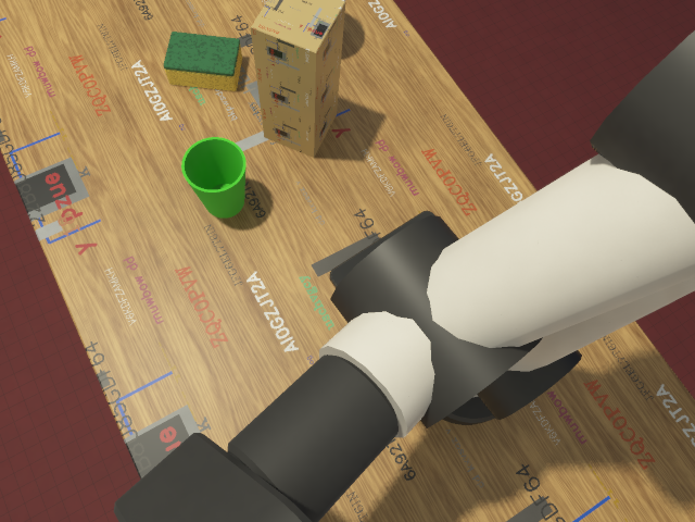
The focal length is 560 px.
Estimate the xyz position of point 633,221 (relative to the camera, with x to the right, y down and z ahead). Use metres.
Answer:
(0.122, -0.017, 0.239)

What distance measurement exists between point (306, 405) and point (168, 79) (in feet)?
1.91

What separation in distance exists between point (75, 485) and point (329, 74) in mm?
1211

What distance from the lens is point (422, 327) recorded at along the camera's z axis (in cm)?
32.3

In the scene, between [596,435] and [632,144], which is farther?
[596,435]

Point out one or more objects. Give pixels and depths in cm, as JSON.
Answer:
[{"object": "cup", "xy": [216, 172], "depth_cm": 67.3}, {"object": "sponge", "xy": [203, 61], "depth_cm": 72.0}, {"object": "box", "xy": [299, 70], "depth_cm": 57.7}]

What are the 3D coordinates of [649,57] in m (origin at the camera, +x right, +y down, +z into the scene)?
(1.049, -0.707, 1.944)

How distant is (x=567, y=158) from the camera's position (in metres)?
1.77

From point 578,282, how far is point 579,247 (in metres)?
0.02

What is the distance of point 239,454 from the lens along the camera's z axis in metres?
0.29

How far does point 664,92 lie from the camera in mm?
210

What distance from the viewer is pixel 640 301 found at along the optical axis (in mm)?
300

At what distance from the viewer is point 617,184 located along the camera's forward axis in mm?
244

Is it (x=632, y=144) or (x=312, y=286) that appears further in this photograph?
(x=312, y=286)

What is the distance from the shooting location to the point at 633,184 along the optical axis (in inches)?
9.38

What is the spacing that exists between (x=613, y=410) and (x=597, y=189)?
1.533 feet

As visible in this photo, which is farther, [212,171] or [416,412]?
[212,171]

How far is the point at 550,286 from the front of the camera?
272 millimetres
